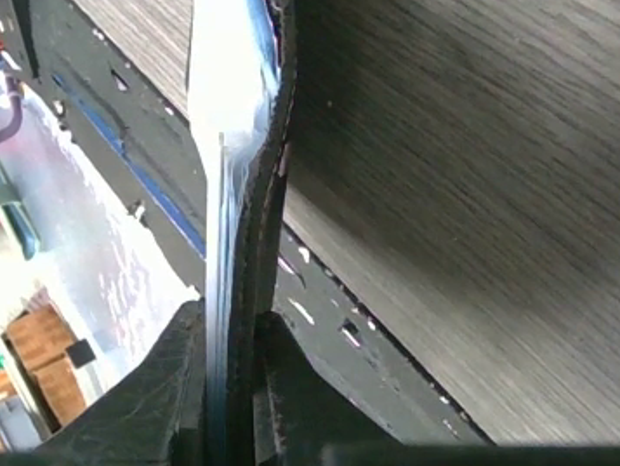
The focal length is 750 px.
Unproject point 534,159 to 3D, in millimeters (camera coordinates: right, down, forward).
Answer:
(38, -13, 132)

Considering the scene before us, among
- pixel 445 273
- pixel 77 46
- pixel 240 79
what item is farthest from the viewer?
pixel 77 46

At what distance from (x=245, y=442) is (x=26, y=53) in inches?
13.53

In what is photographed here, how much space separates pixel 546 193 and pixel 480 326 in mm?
45

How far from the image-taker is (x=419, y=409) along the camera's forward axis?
211 millimetres

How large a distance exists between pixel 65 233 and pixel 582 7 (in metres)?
0.53

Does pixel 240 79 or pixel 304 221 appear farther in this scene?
pixel 304 221

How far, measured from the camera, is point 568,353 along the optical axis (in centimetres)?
14.8

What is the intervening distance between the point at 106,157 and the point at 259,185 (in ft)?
0.88

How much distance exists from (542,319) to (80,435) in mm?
99

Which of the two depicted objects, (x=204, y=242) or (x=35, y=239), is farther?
(x=35, y=239)

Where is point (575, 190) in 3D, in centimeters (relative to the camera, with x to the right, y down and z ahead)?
(4.4, -0.7, 12.8)

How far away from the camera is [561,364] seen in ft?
0.50

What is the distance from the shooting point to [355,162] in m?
0.18

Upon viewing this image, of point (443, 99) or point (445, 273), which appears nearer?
point (443, 99)

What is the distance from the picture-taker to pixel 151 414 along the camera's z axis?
87 millimetres

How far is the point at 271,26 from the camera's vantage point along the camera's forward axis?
0.14 metres

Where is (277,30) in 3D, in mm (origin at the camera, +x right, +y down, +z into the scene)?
(-6, -37, 139)

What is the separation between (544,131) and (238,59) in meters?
0.06

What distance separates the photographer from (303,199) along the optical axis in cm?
21.4

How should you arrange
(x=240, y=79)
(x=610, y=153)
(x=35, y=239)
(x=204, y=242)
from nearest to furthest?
(x=610, y=153), (x=240, y=79), (x=204, y=242), (x=35, y=239)

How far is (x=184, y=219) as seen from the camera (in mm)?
314

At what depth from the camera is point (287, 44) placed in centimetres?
13.9
